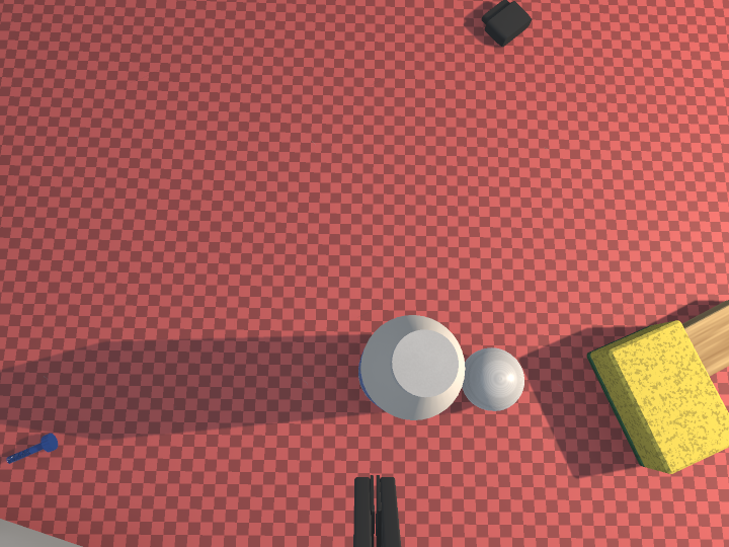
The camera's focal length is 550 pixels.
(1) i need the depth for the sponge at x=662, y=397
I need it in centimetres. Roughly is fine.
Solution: ~36 centimetres.
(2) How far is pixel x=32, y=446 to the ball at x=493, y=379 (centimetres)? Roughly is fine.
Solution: ~31 centimetres.
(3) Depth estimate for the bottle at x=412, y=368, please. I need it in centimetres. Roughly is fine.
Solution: ~25 centimetres.
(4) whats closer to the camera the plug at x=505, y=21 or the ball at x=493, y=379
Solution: The ball.
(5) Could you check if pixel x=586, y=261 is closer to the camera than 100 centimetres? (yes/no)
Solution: Yes.
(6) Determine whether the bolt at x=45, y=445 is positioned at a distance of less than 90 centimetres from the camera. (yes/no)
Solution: Yes.
